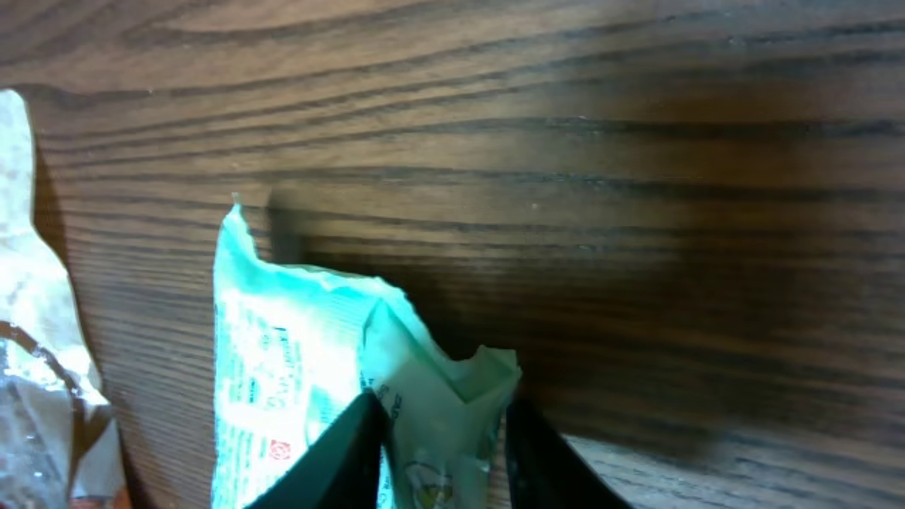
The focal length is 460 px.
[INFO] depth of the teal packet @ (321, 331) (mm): 91
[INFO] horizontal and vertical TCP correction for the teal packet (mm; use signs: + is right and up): -25, 19
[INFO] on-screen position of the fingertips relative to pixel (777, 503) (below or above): above
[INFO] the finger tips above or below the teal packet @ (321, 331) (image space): below
